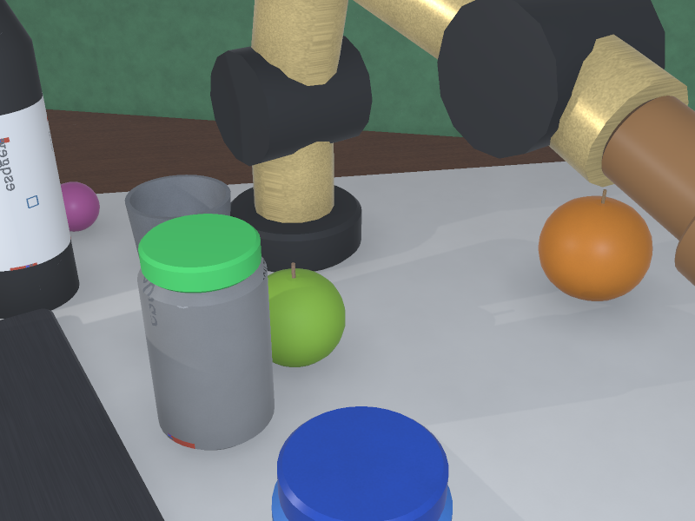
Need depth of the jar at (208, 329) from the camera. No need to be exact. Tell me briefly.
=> Close to 40 cm.
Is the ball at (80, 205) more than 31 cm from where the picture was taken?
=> Yes.
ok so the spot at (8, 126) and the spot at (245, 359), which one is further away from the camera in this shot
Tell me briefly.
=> It's the spot at (8, 126).
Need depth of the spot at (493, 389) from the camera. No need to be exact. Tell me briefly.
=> Its depth is about 50 cm.
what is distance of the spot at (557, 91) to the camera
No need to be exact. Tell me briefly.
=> Roughly 38 cm.
